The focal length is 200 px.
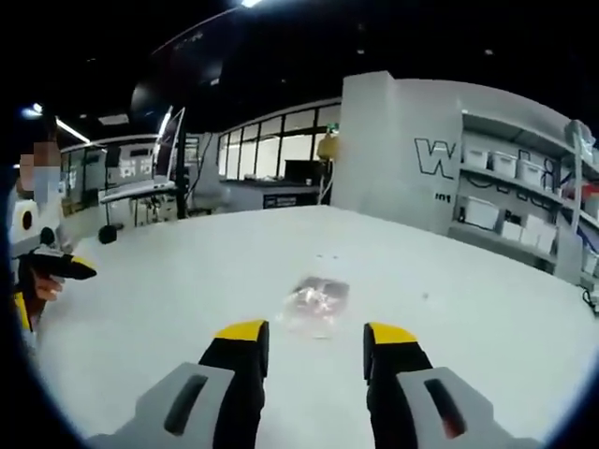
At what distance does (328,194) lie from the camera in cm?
288.2

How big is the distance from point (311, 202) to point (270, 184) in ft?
2.222

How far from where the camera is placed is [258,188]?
85.82 inches

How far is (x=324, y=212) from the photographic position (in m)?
0.915

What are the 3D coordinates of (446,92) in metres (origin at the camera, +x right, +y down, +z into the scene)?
(1.818, -1.880, 1.655)

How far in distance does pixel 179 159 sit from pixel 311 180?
7.490 ft

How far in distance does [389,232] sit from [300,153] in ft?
12.178

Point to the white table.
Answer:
(488, 309)

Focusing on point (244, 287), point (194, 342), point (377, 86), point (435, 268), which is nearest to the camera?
point (194, 342)

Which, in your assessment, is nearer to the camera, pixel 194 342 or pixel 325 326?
pixel 194 342

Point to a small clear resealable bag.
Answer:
(316,301)

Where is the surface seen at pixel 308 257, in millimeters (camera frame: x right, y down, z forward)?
(-6, 55, 420)

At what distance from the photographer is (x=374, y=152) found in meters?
2.362

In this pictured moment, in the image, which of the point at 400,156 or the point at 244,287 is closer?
the point at 244,287

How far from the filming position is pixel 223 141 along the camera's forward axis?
539.7cm

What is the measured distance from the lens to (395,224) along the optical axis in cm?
83.0

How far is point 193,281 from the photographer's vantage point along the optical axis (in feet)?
0.900

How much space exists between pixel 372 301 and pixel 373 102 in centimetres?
279.4

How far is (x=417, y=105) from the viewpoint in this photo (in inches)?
77.57
